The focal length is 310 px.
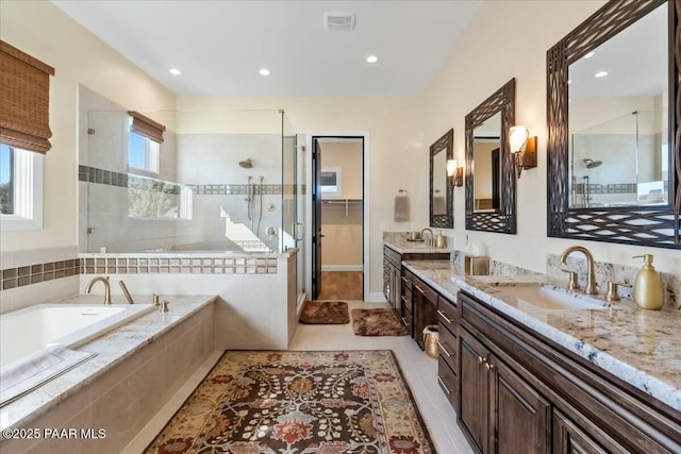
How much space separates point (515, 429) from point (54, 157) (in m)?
3.57

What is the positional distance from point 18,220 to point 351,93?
3764 millimetres

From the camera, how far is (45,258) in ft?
8.20

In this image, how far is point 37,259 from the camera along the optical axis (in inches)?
95.7

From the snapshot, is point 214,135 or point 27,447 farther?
point 214,135

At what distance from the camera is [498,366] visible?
1288 millimetres

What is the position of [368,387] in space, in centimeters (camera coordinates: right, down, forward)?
(20, 116, 227)

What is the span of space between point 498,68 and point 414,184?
89.0 inches

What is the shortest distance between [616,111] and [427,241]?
277 cm

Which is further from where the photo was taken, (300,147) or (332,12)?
(300,147)

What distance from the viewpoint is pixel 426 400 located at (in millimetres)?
2119

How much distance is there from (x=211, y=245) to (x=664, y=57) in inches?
139

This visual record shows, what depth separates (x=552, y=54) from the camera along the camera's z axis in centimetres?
176

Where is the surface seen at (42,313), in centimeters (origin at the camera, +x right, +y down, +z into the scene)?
(-216, 62, 227)

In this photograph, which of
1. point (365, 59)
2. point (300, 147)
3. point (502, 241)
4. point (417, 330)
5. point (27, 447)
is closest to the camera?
point (27, 447)

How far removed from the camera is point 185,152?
4.01 metres

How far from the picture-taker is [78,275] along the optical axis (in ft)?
9.26

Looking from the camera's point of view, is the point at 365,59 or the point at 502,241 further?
the point at 365,59

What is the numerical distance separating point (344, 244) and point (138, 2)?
18.1ft

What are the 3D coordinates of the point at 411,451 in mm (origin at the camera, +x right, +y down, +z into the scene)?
(374, 1186, 1657)

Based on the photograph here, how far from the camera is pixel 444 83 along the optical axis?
358 centimetres

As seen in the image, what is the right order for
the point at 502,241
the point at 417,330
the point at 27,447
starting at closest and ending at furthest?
the point at 27,447, the point at 502,241, the point at 417,330

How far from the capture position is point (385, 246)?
422 cm
